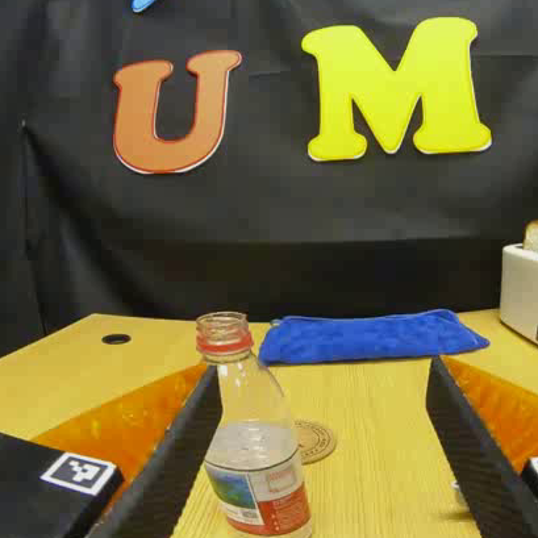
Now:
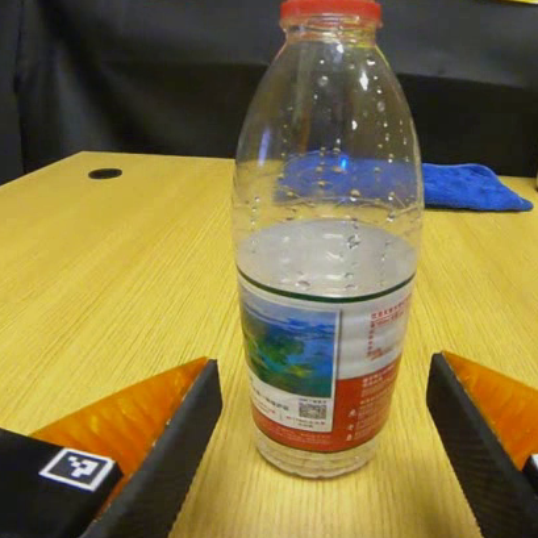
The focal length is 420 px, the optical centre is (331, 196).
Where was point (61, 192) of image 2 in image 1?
[77, 355]
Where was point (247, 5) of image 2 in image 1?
[226, 185]
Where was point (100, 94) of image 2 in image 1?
[106, 263]
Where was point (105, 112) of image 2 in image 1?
[112, 280]
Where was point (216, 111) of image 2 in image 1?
[208, 279]
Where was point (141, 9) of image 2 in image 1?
[133, 188]
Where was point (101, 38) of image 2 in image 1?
[100, 211]
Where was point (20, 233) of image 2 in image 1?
[53, 396]
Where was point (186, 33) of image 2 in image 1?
[174, 209]
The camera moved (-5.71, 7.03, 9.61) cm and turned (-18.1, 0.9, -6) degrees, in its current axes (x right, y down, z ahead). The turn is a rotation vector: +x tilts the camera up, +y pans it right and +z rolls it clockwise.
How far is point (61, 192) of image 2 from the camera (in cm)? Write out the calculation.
Match in image 1: (77, 355)
Lens distortion: too large to triangulate
Estimated depth ≈ 46.3 cm
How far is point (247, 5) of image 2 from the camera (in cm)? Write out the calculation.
Match in image 1: (226, 185)
Lens distortion: too large to triangulate
Estimated depth ≈ 60.5 cm
